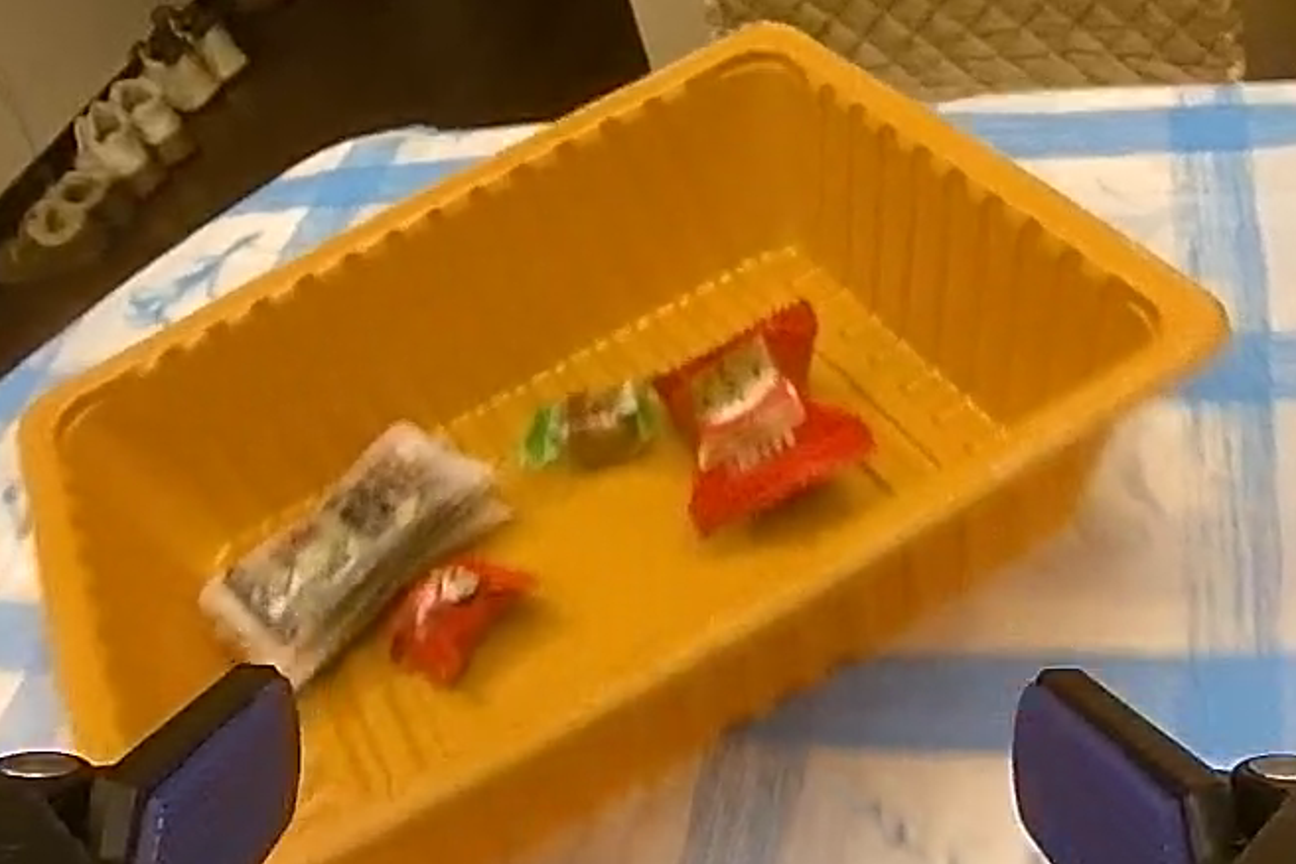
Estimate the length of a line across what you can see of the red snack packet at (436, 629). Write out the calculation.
Actual size ≈ 3.6 cm
Edges: (406, 666), (493, 562)
Size in pixels = √((493 − 406)² + (666 − 562)²) = 136 px
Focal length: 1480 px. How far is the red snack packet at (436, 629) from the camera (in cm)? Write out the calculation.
Depth = focal length × actual size / size in pixels = 1480 × 3.6 / 136 = 39.2 cm
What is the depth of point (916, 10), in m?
1.132
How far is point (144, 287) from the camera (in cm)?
58.2
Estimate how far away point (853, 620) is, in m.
0.333
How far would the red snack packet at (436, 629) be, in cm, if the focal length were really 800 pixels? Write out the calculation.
Depth = focal length × actual size / size in pixels = 800 × 3.6 / 136 = 21.2 cm
